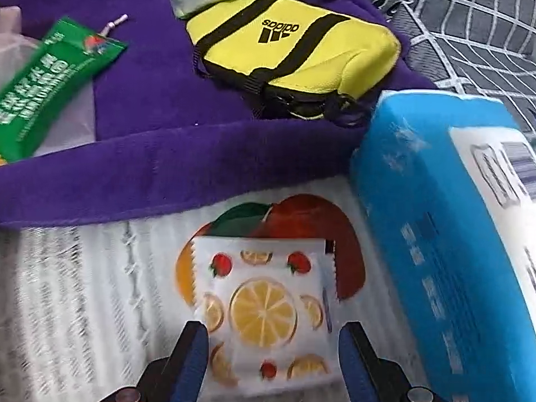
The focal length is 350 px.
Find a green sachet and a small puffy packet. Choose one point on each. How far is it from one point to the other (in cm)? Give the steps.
Green sachet: pixel (14, 125), depth ≈ 12.8 cm
Small puffy packet: pixel (265, 297), depth ≈ 14.1 cm
Gap across the image ≈ 14.8 cm
Depth gap = 14.1 - 12.8 = 1.3 cm
Total distance = sqrt(gap across the image^2 + depth gap^2) = sqrt(14.8^2 + 1.3^2) = 14.9 cm
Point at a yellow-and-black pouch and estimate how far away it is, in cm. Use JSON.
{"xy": [296, 58], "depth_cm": 13.6}
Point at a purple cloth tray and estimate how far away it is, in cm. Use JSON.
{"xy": [180, 142], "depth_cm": 12.1}
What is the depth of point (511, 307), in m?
0.10
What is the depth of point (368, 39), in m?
0.13
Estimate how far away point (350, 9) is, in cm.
19.3
